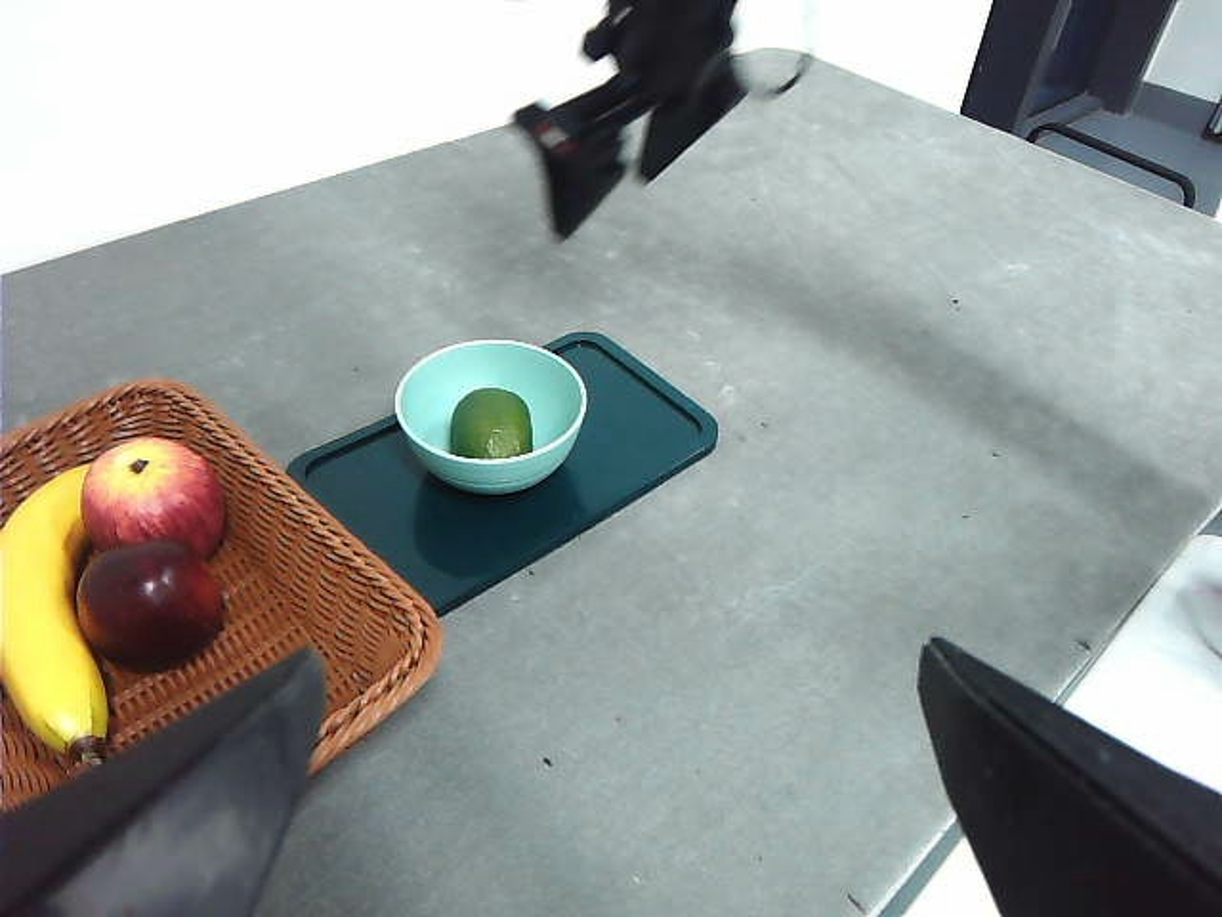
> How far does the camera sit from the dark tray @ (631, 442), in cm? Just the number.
60.9
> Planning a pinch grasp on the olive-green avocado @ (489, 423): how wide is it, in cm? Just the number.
5.0
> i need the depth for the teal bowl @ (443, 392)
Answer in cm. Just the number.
57.8
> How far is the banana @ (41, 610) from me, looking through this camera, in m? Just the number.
0.430
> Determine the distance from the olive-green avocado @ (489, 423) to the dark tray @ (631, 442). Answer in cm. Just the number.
10.7
